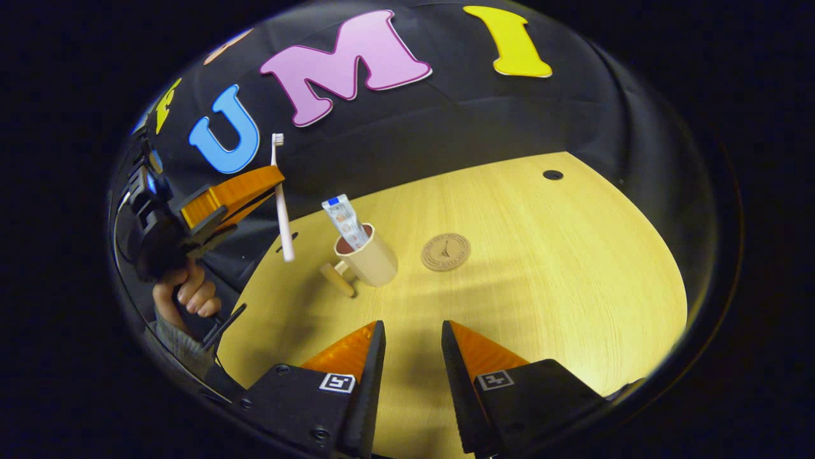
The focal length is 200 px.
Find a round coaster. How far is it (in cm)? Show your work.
Location: (446, 252)
Opposite edges: (421, 257), (470, 247)
Span in the image = sqrt((470 - 421)^2 + (257 - 247)^2) = 50 px
Physical span ≈ 9.1 cm
Distance = focal length * physical span / span in the image = 200 * 9.1 / 50 = 36.4 cm
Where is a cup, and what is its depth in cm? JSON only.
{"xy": [372, 263], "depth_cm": 33.7}
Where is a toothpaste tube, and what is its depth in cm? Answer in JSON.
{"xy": [338, 208], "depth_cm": 30.4}
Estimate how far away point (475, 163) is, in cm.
54.5
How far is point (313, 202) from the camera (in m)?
0.670
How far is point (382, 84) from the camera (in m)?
0.345
